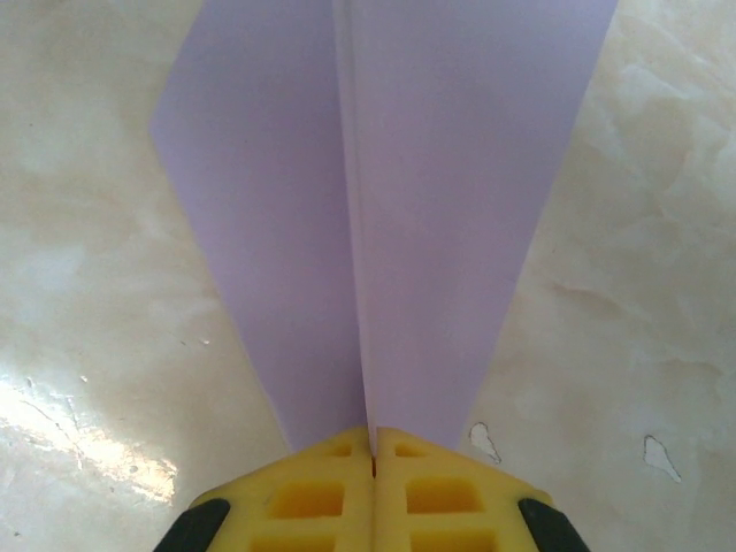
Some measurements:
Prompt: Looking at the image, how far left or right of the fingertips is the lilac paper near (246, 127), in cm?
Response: About 2.9 centimeters to the left, I think.

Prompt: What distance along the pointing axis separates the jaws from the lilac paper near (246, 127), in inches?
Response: 1.7 inches in the pointing direction.

